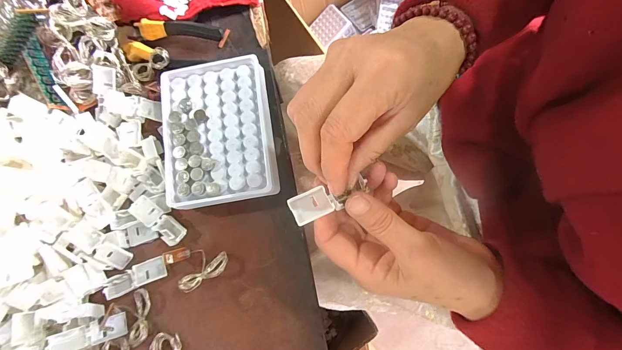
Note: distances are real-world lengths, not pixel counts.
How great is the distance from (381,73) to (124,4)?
0.32 m

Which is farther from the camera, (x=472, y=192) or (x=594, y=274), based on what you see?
(x=472, y=192)

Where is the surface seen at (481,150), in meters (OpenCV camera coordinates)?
(0.185, -0.026, 0.343)

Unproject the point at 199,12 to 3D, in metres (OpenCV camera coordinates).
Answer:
(-0.117, -0.170, 0.331)

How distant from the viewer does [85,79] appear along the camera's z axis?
31.0 cm

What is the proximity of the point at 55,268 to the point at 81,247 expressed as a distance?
24 mm

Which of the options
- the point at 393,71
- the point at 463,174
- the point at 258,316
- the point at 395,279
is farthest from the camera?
the point at 463,174

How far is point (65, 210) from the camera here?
287mm

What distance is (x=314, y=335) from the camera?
0.27 meters

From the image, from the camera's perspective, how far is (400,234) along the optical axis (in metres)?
0.20

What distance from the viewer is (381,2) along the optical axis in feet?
2.31

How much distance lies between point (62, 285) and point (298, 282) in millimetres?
202

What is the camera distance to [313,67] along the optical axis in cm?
44.5

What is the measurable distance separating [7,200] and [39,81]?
0.377 ft

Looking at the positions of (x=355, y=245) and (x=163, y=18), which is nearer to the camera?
(x=355, y=245)

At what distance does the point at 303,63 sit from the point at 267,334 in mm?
348

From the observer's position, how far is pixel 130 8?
33.5 centimetres

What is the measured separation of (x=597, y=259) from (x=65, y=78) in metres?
0.44

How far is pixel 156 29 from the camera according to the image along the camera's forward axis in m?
0.33

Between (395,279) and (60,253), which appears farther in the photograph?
(60,253)

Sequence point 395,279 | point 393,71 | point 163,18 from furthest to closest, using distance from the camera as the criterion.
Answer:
point 163,18, point 395,279, point 393,71

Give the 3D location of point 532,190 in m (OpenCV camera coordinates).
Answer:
(0.224, 0.015, 0.320)

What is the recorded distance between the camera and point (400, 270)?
0.21 meters
